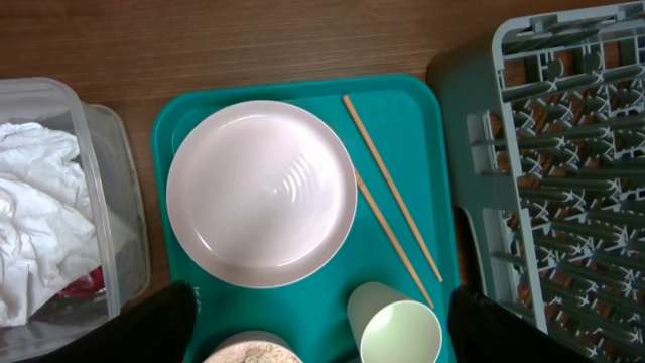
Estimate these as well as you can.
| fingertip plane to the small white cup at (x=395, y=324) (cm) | 14.5 |
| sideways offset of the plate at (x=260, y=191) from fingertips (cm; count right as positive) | -6.5 |
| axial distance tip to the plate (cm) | 23.2 |
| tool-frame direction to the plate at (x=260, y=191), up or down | down |
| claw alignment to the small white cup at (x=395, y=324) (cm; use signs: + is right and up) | (6.8, -18.0) |
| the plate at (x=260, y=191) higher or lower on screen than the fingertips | higher |
